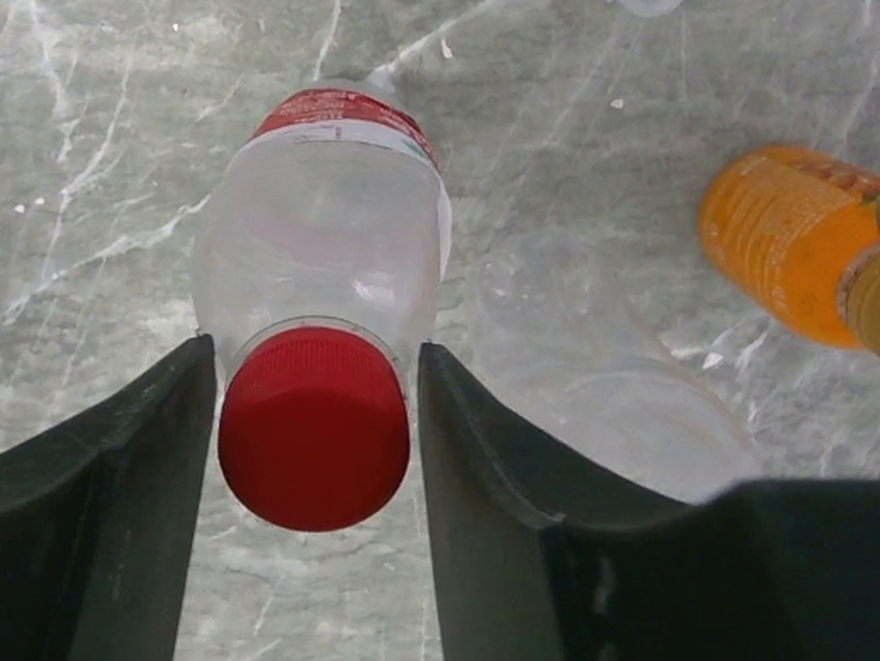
Question: If a laser dot intended for the red cap at (315, 418) fell on the bottle at (829, 240), would the dot be off to the right or left of where it should be?
Options: left | right
Answer: right

Question: From the camera's view, which way should the red cap at (315, 418) not be slid if it is meant to get closer to the bottle at (829, 240) sideways: left or right?
Options: right | left
Answer: left

Question: Suppose scene points in front of the lens get negative z values. Which object's z is the minimum of the two, the red cap at (315, 418) or the bottle at (829, 240)?
Options: the red cap | the bottle
Answer: the bottle

